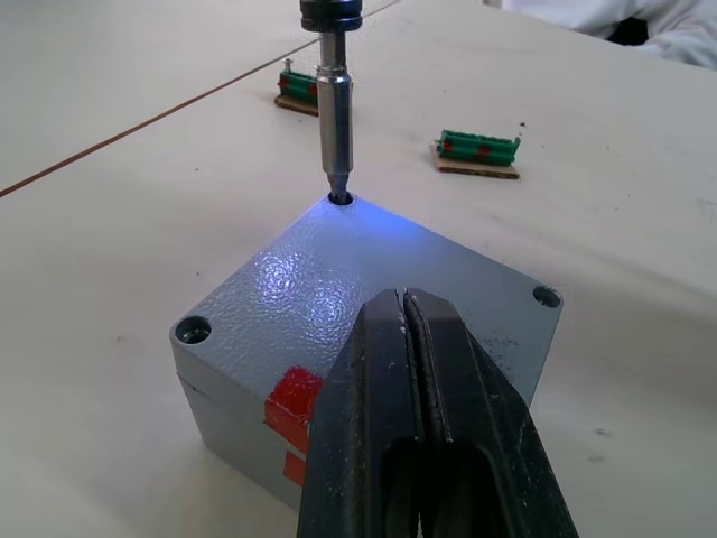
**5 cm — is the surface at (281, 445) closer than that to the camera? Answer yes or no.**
no

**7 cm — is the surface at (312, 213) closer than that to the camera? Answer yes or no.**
no

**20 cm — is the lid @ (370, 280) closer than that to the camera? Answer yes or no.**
yes

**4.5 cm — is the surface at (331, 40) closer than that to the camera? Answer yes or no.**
no

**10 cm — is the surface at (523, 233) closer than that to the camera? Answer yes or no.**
no

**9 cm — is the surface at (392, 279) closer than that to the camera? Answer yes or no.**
no

